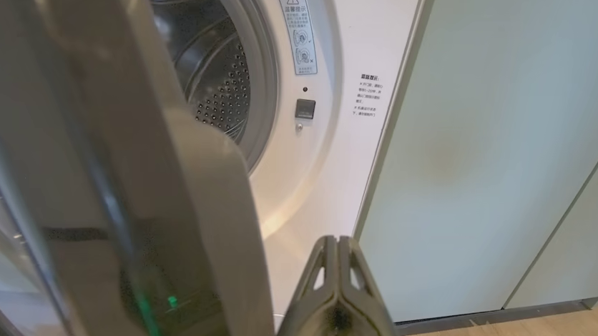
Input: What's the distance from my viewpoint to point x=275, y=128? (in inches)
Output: 16.6
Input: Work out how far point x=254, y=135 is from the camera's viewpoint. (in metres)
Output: 0.417
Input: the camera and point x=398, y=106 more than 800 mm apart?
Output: no
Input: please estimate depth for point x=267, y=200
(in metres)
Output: 0.463
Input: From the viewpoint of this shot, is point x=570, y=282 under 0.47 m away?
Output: no
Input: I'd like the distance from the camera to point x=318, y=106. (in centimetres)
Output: 41.2
